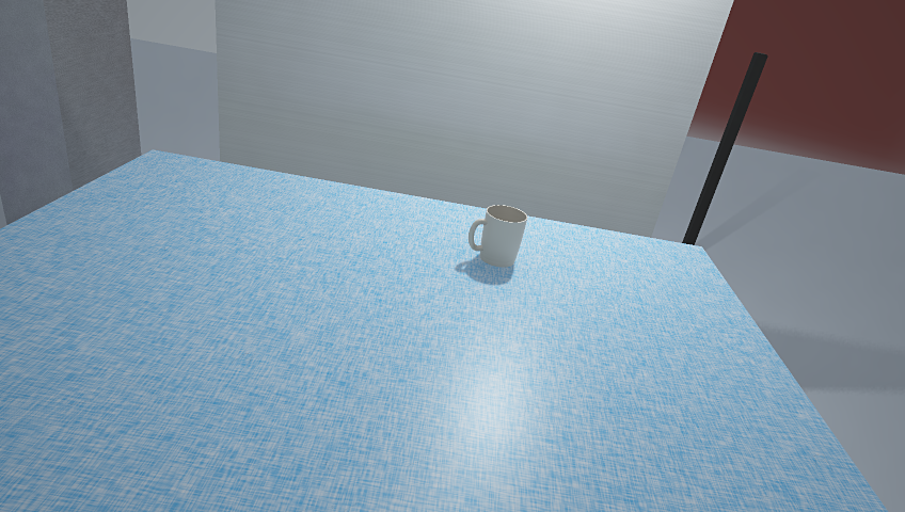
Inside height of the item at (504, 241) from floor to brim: 8.5 cm
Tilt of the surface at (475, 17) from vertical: 0 degrees
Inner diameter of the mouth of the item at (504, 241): 6.8 cm
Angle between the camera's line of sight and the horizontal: 27 degrees
